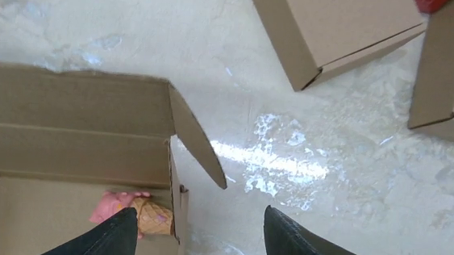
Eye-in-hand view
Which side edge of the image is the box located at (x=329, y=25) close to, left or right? right
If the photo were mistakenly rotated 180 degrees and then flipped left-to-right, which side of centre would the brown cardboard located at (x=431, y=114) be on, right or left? right
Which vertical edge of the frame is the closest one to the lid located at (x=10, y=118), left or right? left
